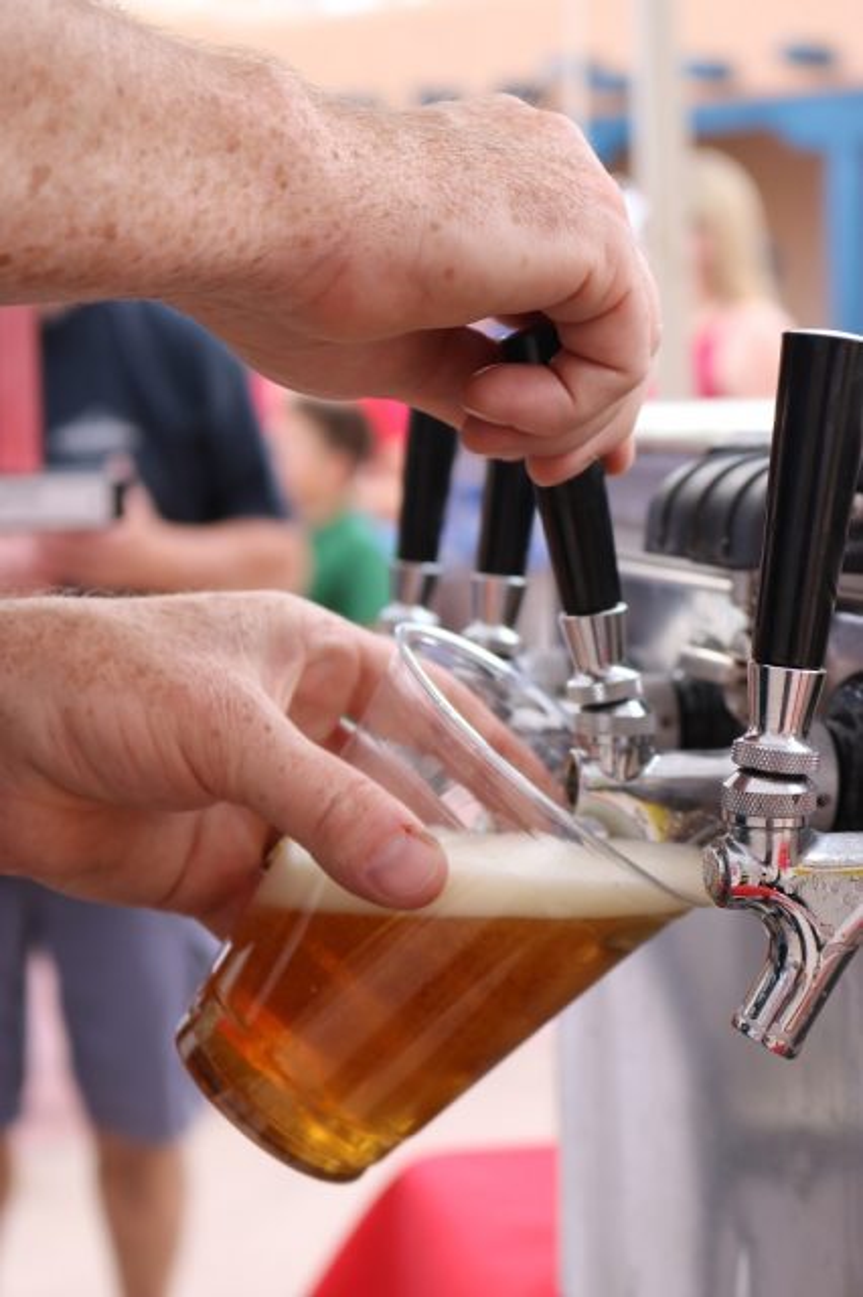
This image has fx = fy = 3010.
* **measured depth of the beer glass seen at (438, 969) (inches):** 28.6
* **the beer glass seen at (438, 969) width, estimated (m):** 0.078
